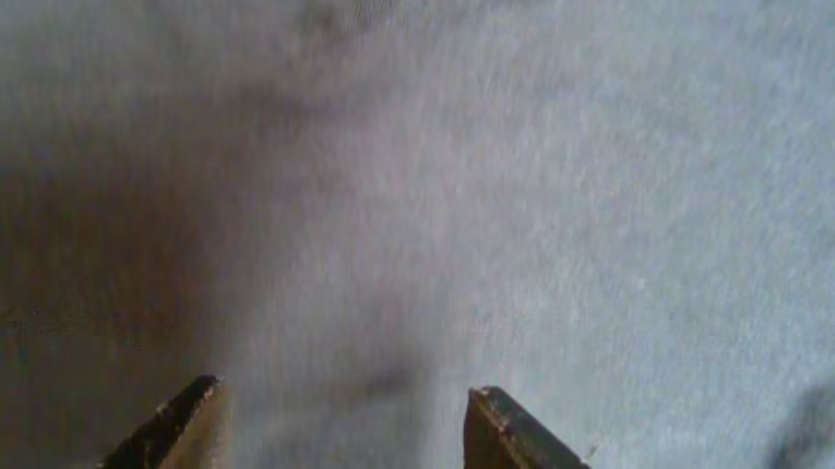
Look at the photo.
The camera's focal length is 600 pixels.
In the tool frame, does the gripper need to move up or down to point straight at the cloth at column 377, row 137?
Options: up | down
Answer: up
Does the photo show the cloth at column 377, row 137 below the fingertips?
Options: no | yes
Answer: no
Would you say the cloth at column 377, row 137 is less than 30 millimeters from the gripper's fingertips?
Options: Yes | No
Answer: No
